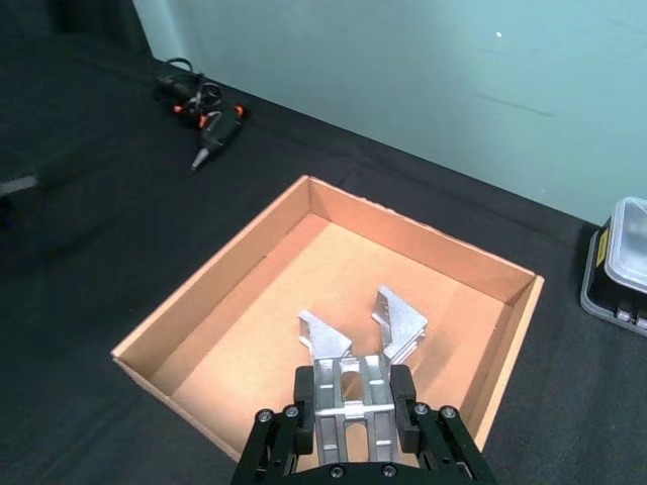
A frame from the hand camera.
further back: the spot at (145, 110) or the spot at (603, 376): The spot at (145, 110).
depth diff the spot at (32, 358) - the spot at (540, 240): -8 cm.
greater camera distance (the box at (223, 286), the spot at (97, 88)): The spot at (97, 88).
